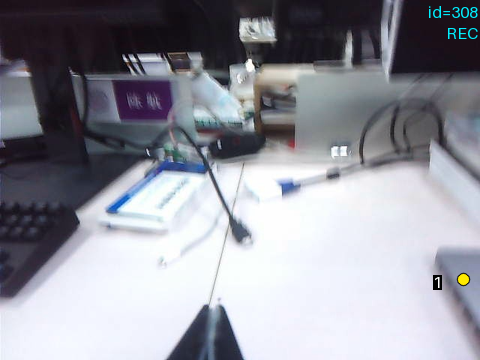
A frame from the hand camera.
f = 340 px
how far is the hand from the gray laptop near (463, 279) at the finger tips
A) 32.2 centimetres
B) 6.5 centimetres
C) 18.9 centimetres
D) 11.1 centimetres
A) 32.2 centimetres
